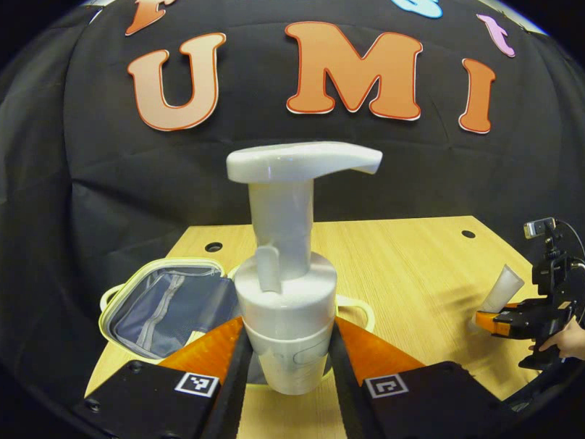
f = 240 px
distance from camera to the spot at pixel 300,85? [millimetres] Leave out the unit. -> 489
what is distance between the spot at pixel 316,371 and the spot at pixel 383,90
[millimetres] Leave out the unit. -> 632
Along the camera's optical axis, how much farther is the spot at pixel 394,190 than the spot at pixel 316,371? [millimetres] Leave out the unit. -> 506
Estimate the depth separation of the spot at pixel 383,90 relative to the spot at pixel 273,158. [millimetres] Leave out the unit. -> 394
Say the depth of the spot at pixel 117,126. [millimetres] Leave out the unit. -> 514
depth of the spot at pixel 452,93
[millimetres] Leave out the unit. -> 450
